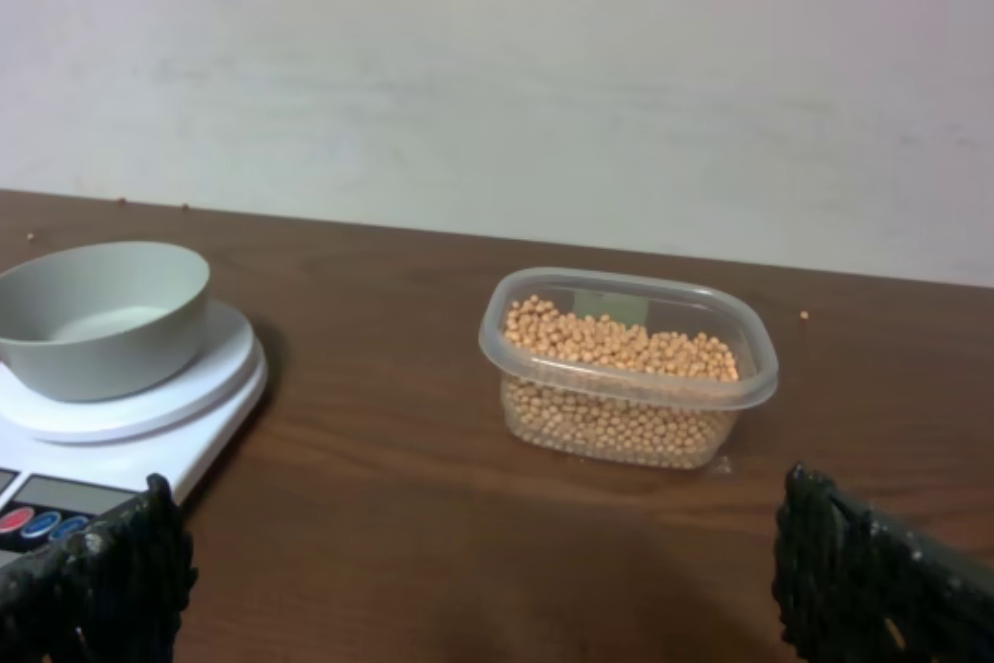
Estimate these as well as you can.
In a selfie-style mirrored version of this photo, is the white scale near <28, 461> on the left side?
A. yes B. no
B.

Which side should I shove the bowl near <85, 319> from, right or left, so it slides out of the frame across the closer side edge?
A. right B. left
A.

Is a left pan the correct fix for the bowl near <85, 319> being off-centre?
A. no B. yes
B.

